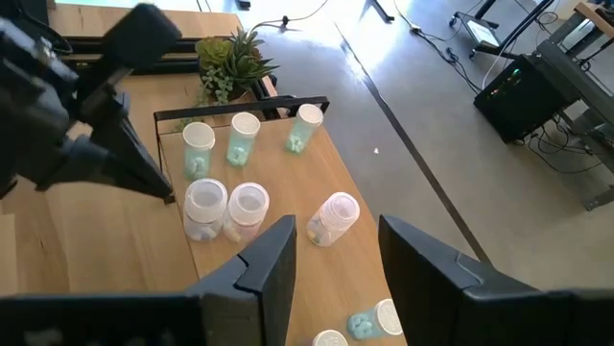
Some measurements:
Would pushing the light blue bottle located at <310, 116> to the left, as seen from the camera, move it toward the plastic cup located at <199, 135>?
Yes
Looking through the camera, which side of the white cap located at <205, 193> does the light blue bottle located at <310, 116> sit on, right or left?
Right
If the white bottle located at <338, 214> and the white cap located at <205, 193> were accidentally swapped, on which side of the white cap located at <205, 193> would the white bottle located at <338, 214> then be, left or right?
Left
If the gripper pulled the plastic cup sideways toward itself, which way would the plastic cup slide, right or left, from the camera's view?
Right
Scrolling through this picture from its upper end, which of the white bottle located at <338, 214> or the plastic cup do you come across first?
The plastic cup
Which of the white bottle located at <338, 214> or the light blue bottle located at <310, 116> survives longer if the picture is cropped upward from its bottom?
The light blue bottle
